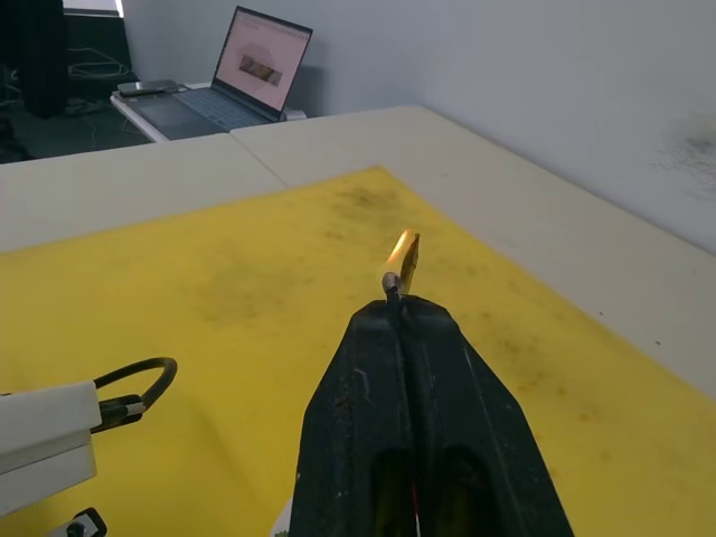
[INFO] distance from camera to the laptop @ <255, 69>: 1013 millimeters.
[INFO] sensor-to-spot at <350, 363> distance: 70 millimeters.
[INFO] farther object (the spot at <675, 139> | the spot at <437, 258>): The spot at <675, 139>.
[INFO] the spot at <682, 121> depth value: 493 millimeters.
[INFO] front-most of the spot at <674, 162>, the spot at <341, 271>: The spot at <341, 271>.
[INFO] point-to-point distance the laptop @ <255, 69>–the spot at <437, 258>: 824 millimeters.
[INFO] camera range to the spot at <520, 243>: 461 millimeters.
